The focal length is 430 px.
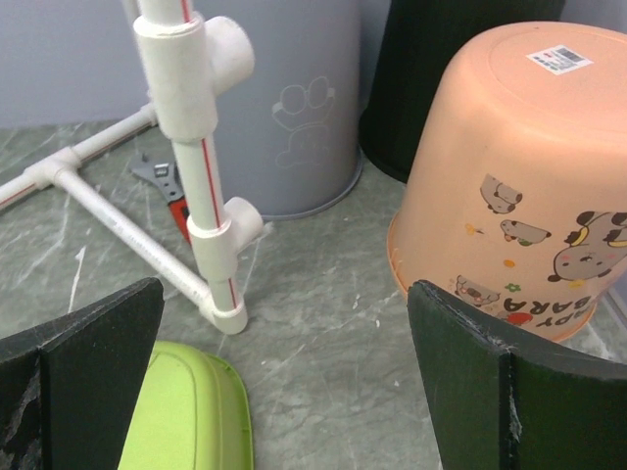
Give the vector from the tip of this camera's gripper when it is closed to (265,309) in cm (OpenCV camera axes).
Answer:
(-4.3, 6.5, 32.2)

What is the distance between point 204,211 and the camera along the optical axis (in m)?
0.298

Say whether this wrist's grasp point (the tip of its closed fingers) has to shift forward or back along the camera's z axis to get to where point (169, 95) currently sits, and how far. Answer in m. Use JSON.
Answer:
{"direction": "forward", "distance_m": 0.072}

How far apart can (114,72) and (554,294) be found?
65.4 cm

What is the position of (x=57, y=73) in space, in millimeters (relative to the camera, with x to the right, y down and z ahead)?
(-390, -245, 629)

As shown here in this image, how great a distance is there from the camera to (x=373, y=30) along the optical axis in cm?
62.9

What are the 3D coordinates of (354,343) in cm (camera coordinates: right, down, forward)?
(4.2, 11.4, 44.9)

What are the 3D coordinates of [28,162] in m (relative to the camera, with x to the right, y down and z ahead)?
(-0.427, -0.110, 0.620)

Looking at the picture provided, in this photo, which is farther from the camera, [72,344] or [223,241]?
[223,241]

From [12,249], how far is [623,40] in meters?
0.683

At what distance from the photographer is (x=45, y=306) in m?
0.467

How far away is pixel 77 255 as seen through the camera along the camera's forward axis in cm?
51.3

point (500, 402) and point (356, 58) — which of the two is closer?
point (500, 402)

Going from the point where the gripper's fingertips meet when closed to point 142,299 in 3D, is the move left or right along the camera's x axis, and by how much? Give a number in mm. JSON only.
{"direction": "left", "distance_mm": 43}

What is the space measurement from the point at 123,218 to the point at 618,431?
0.537m

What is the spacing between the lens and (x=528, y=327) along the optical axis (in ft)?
1.344

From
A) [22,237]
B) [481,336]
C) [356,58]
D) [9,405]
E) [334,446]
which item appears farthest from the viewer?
[22,237]

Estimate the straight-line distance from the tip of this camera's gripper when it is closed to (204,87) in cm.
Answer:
13.2

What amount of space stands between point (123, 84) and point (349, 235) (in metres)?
0.433

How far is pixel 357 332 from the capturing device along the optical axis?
0.456 meters

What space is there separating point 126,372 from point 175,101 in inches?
6.05

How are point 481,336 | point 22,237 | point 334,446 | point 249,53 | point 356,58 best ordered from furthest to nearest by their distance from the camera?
point 22,237 → point 356,58 → point 334,446 → point 249,53 → point 481,336

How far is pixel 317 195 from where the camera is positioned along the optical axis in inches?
21.73

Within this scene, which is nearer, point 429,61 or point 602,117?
point 602,117

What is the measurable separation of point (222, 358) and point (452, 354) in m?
0.364

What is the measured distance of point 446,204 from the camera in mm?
369

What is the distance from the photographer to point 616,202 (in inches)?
11.43
